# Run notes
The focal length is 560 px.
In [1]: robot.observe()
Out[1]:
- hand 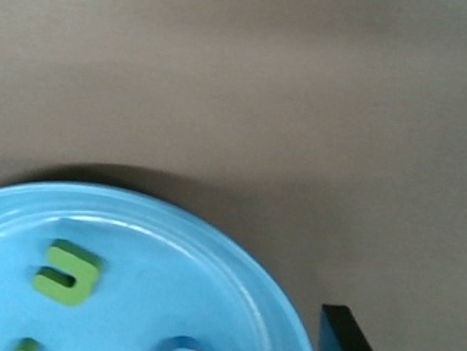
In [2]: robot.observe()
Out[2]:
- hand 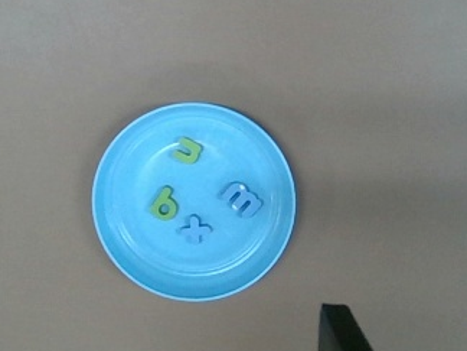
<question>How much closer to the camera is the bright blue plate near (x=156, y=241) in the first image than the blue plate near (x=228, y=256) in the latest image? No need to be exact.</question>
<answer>34 centimetres</answer>
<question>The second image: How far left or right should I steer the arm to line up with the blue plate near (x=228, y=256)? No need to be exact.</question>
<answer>5 centimetres to the right</answer>
